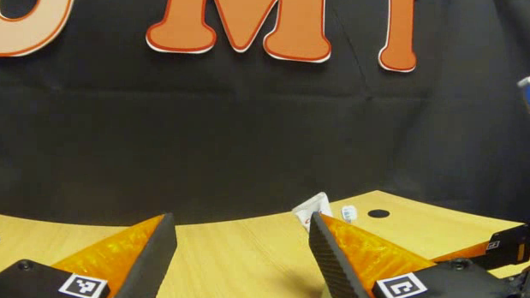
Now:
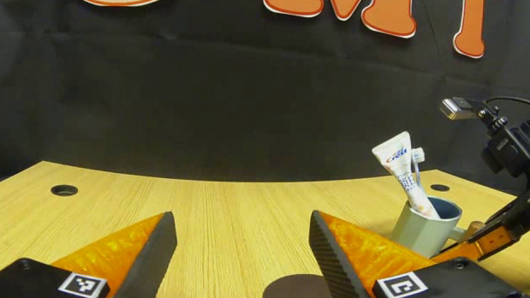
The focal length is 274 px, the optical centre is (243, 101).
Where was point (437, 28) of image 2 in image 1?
[357, 46]
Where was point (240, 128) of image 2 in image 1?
[139, 176]
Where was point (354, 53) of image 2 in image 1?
[258, 87]
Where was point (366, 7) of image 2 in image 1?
[269, 33]
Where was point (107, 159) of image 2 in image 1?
[22, 211]
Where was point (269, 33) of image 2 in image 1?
[157, 75]
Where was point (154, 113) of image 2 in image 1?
[52, 166]
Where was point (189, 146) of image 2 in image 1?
[93, 197]
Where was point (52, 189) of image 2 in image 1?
out of view
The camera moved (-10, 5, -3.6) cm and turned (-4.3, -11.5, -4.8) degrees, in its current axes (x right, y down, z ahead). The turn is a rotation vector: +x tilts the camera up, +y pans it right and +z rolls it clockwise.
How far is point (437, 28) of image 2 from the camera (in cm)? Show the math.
In image 1: (357, 46)
Lens distortion: too large to triangulate
Estimated depth ≈ 54.8 cm
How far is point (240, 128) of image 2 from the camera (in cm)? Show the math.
In image 1: (139, 176)
Lens distortion: too large to triangulate
Estimated depth ≈ 54.7 cm
